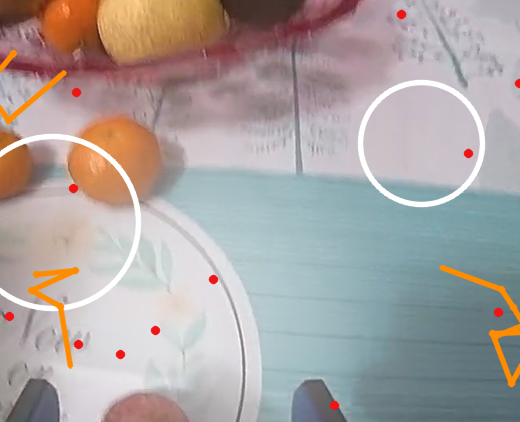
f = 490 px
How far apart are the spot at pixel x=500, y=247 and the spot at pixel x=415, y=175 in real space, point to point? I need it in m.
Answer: 0.059
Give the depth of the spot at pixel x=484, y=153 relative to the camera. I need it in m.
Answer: 0.264
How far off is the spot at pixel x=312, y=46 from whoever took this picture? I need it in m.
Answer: 0.317
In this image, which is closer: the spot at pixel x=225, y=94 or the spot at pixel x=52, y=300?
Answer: spot at pixel x=52, y=300
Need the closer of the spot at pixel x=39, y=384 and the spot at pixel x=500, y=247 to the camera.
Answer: spot at pixel x=39, y=384
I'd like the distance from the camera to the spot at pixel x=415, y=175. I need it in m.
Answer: 0.252
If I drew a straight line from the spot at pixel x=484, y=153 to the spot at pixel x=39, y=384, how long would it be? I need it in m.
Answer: 0.257
